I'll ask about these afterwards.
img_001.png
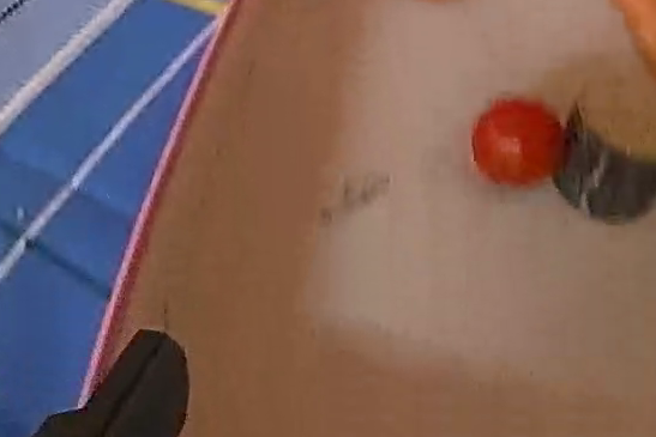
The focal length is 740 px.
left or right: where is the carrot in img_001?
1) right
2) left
1) right

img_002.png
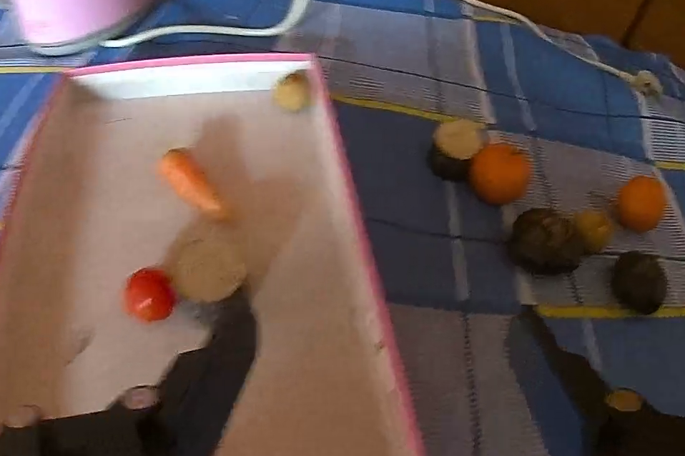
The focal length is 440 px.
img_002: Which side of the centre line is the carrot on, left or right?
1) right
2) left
2) left

